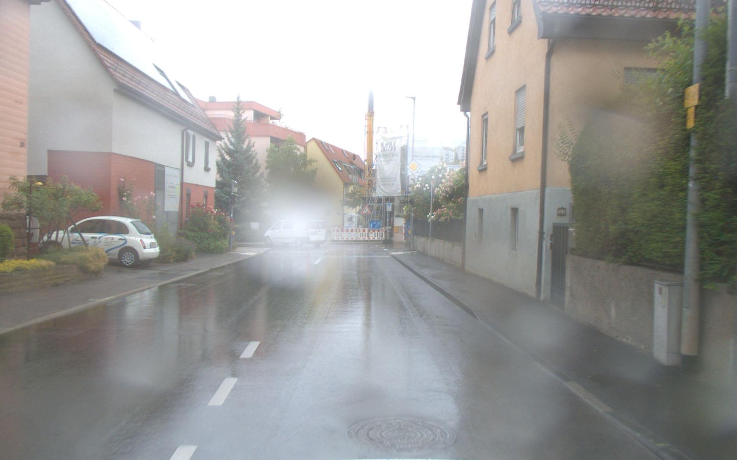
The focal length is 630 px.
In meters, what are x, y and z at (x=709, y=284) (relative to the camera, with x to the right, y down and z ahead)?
(3.39, 0.52, 6.21)

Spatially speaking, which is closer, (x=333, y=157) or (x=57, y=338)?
(x=57, y=338)

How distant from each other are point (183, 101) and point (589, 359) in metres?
30.3

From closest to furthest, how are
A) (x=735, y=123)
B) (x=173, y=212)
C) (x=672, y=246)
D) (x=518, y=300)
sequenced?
(x=735, y=123)
(x=672, y=246)
(x=518, y=300)
(x=173, y=212)

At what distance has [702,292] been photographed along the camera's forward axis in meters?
6.28

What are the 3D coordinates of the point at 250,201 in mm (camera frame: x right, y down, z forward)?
(-10052, -2344, 53655)

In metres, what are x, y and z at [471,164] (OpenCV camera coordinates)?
(3.18, -1.91, 19.22)

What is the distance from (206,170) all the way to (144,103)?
34.6ft

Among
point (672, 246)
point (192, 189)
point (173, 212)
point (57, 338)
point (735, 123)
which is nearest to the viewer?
point (735, 123)

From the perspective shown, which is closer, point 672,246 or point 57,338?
point 672,246

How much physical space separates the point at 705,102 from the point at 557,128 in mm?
5467

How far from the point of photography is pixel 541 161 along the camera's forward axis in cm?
1218

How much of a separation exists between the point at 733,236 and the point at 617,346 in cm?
231

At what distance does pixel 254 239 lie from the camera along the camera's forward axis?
52014 millimetres

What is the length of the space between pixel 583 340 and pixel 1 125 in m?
14.3

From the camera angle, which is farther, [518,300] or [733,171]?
[518,300]

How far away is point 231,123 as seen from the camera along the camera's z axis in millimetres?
60386

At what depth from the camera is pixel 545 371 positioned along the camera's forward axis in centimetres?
673

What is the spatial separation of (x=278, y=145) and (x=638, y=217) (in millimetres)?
61666

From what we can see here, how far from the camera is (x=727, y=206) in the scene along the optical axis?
5821 millimetres

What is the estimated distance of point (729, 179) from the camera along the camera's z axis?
578 cm

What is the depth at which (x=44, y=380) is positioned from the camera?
14.9 m

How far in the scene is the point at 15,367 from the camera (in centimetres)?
1444
